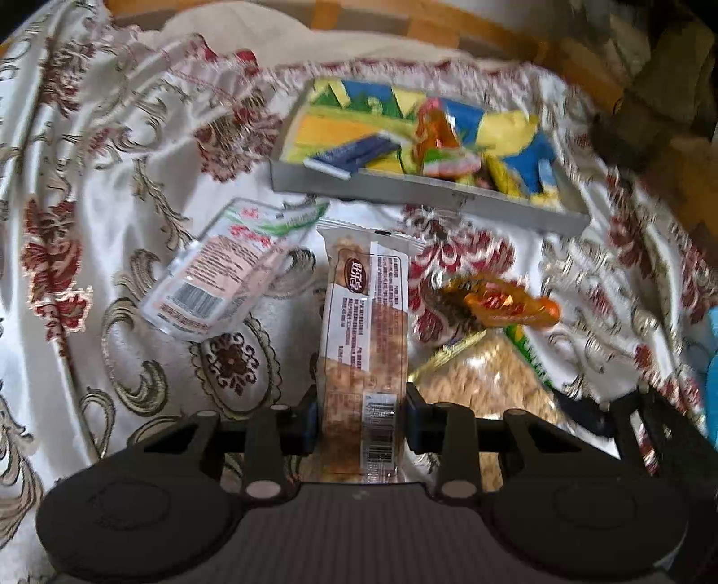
Query: Is the pink-and-white pouch at 220,279 set back farther from the camera than the long snack bar at 365,342?
Result: Yes
Query: Distance of the dark blue bar at 355,155 from the lens? In inches, please. Just the number.
Result: 11.5
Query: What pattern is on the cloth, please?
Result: The cloth has dark red flowers and silvery-grey scrolls on a pale background.
Query: Which is closer: the spot at pixel 235,426, the grey tray at 431,193?
Result: spot at pixel 235,426
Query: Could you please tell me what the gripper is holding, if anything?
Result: A long packaged snack bar
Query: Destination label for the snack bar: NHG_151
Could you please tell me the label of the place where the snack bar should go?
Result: NHG_151
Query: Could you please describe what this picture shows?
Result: A black gripper holds a long packaged snack bar above a patterned cloth, with other packets lying around and a shallow grey box of colourful wrapped items behind.
